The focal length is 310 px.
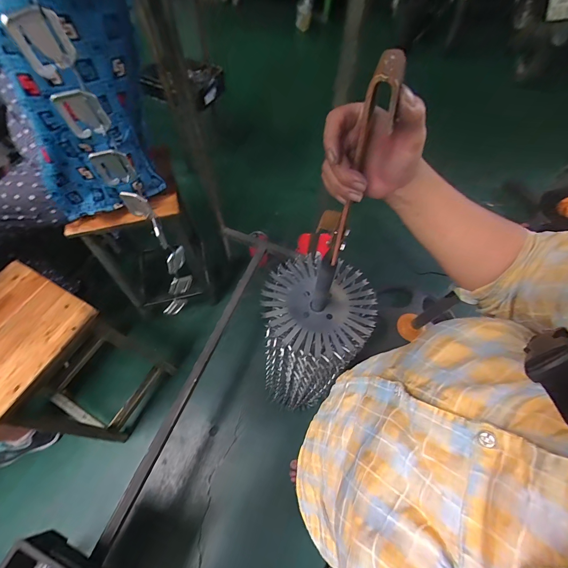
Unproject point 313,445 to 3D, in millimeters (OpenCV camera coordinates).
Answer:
(41, 222, 419)

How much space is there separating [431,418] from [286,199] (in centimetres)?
149.9

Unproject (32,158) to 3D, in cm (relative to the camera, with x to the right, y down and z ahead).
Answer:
(-58.6, -29.2, 71.3)

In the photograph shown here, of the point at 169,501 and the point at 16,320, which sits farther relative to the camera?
the point at 169,501

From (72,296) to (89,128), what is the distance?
1.892 feet

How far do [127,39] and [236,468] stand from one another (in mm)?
1269

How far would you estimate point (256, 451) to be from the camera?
112.8 centimetres

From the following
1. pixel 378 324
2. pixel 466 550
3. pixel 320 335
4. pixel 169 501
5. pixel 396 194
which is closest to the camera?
pixel 466 550

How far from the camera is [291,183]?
1544mm

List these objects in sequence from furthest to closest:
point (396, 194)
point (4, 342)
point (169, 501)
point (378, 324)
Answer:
point (378, 324)
point (169, 501)
point (4, 342)
point (396, 194)

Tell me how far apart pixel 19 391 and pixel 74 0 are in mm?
720

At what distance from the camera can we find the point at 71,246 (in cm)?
113.0

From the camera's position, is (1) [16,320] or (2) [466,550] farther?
(1) [16,320]

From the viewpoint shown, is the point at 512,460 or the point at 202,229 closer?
the point at 512,460

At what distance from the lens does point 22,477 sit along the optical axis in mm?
1145

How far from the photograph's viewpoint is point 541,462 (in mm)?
162

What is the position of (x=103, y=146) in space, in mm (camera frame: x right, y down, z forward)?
(-398, -304, 675)

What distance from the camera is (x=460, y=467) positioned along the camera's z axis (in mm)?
195

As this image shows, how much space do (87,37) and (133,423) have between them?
1.205 meters

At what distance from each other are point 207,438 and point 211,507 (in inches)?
8.63

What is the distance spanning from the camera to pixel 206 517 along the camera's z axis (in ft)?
3.484

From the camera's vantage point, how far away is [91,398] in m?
1.232

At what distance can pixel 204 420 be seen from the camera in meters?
1.178
